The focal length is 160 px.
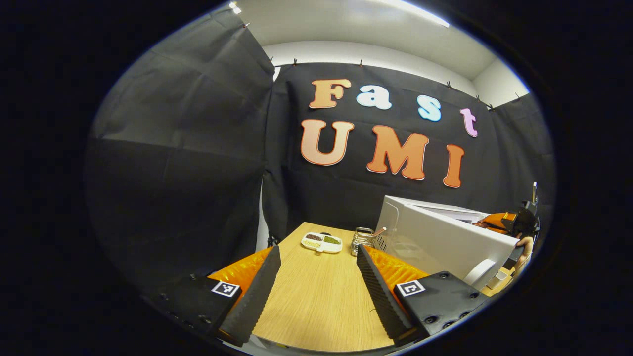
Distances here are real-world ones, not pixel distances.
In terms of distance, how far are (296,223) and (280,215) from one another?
0.453ft

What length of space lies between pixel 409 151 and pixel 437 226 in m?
0.725

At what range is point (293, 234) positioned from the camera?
2.096 ft

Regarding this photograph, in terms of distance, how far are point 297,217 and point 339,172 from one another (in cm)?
44.6

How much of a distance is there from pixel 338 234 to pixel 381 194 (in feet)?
1.167

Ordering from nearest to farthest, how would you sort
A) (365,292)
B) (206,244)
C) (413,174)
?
(365,292), (206,244), (413,174)

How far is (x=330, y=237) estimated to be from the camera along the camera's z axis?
63.9cm

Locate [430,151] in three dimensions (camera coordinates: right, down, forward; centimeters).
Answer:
(69.9, -20.4, 76.3)

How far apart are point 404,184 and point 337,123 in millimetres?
570

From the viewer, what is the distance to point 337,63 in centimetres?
94.6

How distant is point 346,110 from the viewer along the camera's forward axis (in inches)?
34.99

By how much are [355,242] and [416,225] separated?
0.988 ft

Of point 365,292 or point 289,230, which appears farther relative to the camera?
point 289,230

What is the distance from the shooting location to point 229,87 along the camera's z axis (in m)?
0.557

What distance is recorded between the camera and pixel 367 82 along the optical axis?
879mm

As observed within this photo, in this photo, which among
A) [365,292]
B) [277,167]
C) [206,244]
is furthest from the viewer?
[277,167]

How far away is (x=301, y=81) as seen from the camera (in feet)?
3.213

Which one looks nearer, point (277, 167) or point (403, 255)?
point (403, 255)

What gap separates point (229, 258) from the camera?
759mm

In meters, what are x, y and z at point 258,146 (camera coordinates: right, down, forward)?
(-0.353, -0.246, 0.911)

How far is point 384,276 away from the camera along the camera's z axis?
0.277 feet

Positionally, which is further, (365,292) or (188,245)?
(188,245)

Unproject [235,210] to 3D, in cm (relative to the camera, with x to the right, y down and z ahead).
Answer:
(-43.6, 18.4, 76.8)
